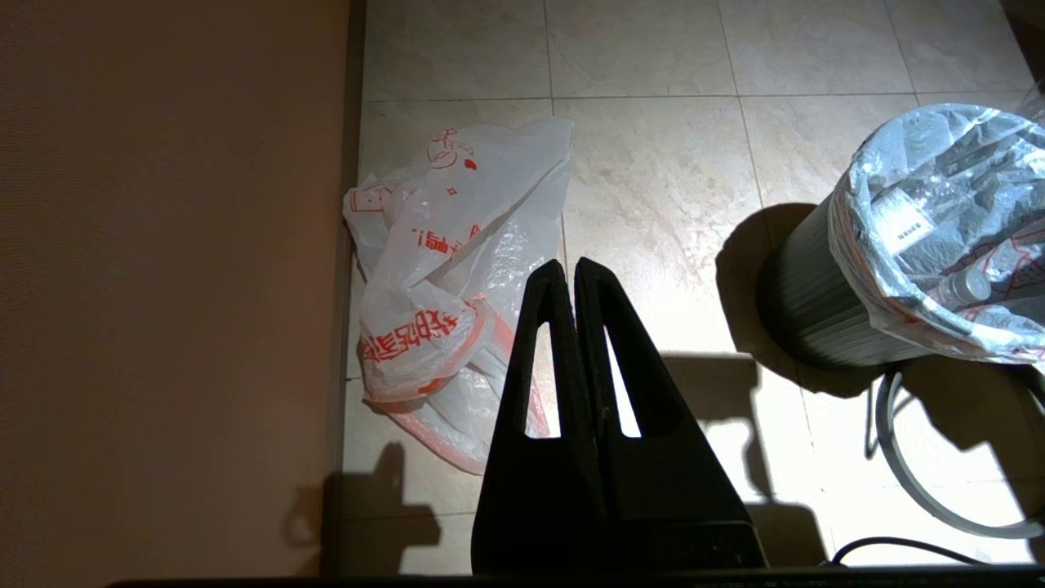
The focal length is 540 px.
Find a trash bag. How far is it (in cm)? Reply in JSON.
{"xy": [937, 197], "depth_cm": 60.9}
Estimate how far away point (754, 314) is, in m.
0.821
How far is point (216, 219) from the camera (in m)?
0.405
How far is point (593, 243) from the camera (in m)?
0.852
